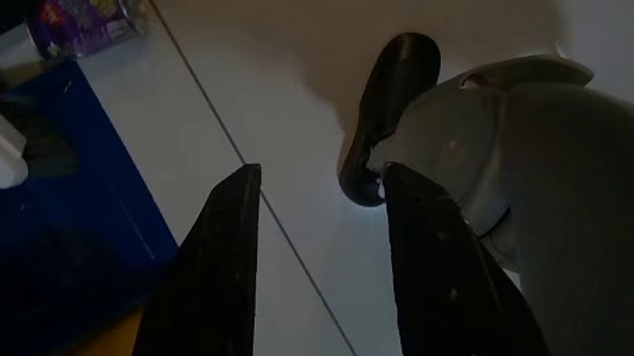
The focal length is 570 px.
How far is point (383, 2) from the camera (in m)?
0.599
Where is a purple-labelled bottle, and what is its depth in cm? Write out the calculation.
Location: (81, 20)
Edges: (30, 32), (141, 5)
Size in pixels = sqrt((141 - 30)**2 + (32 - 5)**2) = 114 px
Physical size ~ 10.4 cm
Depth = focal length * physical size / size in pixels = 570 * 10.4 / 114 = 52.0 cm
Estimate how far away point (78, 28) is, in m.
0.529
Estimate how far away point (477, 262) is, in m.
0.078
